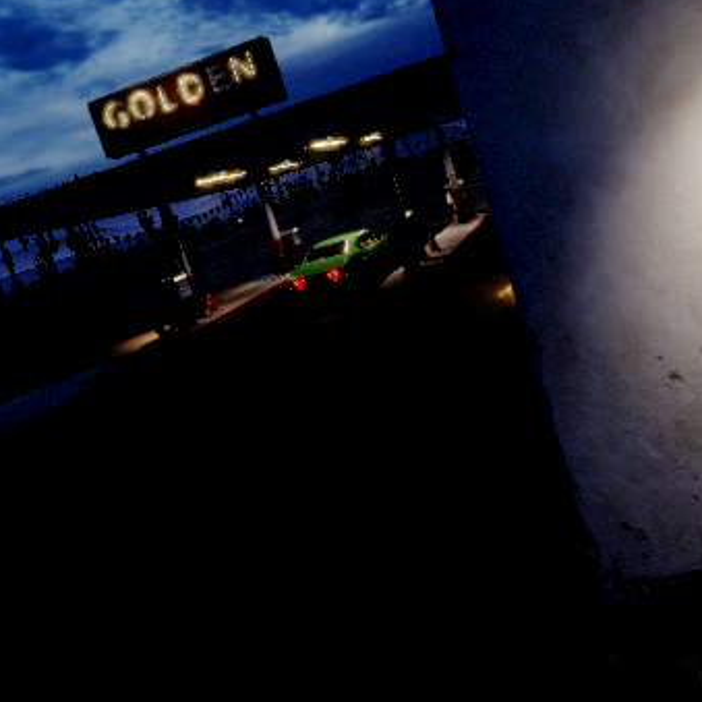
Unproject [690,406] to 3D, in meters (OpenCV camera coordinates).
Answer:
(1.45, 0.23, 2.68)

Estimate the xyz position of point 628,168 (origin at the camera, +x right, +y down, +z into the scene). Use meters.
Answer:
(1.11, -0.72, 2.44)

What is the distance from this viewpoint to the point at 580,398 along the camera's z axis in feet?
9.29

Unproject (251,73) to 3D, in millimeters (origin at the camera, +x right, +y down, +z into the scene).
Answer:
(-2335, -6929, 16184)

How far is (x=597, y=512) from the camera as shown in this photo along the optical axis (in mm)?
2988

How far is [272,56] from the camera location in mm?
16102

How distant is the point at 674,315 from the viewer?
258cm

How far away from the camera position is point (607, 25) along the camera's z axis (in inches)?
90.1

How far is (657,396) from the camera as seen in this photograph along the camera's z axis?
2.72 meters

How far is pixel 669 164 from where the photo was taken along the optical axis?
238cm

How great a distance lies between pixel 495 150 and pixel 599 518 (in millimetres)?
1717

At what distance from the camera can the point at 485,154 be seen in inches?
103

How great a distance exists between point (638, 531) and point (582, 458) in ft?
1.37

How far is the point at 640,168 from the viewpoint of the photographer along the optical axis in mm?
2426

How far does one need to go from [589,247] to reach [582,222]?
11cm
